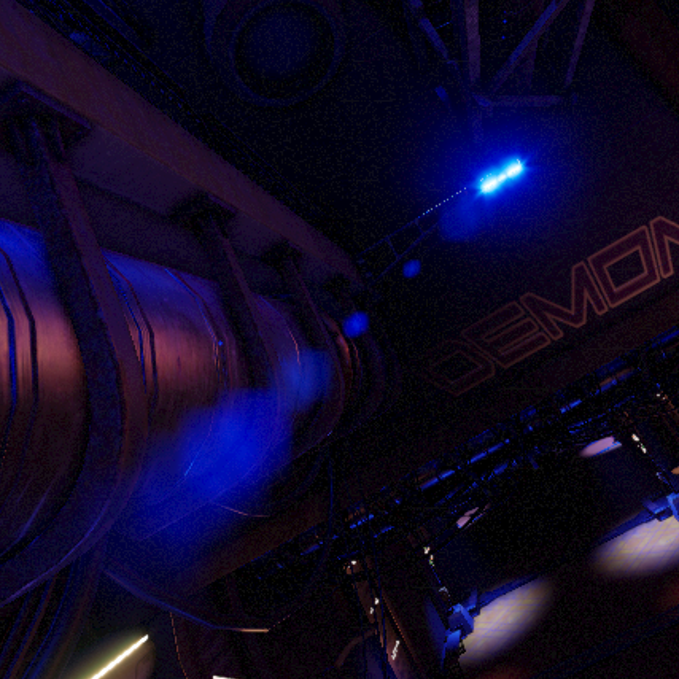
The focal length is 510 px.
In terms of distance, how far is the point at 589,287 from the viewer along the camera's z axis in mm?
8750

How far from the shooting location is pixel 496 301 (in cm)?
927

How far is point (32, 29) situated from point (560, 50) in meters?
9.99

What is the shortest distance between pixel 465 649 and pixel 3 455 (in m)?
26.0

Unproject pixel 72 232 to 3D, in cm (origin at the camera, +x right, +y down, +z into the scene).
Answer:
(-115, -48, 231)

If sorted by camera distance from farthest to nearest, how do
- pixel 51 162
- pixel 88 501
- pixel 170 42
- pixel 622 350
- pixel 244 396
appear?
pixel 170 42, pixel 622 350, pixel 244 396, pixel 51 162, pixel 88 501

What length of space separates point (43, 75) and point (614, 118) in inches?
382

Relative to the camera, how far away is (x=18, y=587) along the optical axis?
89.6 inches

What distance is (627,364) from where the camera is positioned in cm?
1193

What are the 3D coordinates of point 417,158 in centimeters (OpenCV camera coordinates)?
(164, -378, 1009)

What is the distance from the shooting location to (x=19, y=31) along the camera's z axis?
8.09 ft

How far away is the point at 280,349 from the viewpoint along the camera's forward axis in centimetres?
437

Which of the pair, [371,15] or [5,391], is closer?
[5,391]

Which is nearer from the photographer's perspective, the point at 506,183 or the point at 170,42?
the point at 506,183

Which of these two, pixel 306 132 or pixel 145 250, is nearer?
pixel 145 250

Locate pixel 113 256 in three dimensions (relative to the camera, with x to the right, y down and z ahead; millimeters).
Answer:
(-1269, -491, 3010)

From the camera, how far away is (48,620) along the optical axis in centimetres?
1101

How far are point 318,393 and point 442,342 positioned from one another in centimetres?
480

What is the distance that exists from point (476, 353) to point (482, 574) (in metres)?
25.5

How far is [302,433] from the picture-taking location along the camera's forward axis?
17.9 ft

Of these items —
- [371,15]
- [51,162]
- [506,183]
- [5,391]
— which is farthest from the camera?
[371,15]

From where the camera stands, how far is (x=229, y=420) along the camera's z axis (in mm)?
3576

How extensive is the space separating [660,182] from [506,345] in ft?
13.5
